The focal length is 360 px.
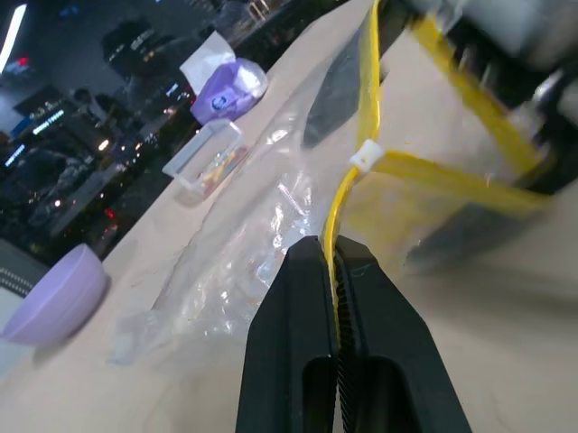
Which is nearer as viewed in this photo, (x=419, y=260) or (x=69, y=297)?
(x=419, y=260)

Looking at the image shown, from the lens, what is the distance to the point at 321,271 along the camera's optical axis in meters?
0.07

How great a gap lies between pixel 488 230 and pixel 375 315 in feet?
0.33

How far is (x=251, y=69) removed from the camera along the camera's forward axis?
0.53 meters

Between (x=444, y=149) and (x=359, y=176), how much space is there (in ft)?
0.42

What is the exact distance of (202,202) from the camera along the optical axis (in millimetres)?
433

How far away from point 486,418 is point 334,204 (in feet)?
0.26

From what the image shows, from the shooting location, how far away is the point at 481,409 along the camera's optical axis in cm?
10.4

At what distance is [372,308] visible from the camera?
0.07 m

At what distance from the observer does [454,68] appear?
118 mm

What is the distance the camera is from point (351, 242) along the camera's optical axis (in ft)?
0.28

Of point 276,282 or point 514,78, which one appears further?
point 514,78

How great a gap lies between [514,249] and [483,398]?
56 mm

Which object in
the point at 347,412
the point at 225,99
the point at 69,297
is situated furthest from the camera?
the point at 225,99

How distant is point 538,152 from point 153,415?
0.24 metres

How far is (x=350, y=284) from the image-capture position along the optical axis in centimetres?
7.1

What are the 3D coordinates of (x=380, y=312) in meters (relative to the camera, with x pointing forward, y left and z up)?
(0.065, -0.017, -0.017)

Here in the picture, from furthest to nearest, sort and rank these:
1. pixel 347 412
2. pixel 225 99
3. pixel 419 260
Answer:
pixel 225 99, pixel 419 260, pixel 347 412

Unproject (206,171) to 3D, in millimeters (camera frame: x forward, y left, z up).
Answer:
(437, 99, 58)

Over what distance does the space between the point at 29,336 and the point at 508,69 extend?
46.4 cm

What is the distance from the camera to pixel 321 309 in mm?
65

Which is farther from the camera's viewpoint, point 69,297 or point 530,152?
point 69,297

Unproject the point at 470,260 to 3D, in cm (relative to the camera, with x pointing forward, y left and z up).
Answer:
(13.9, -7.2, -1.6)
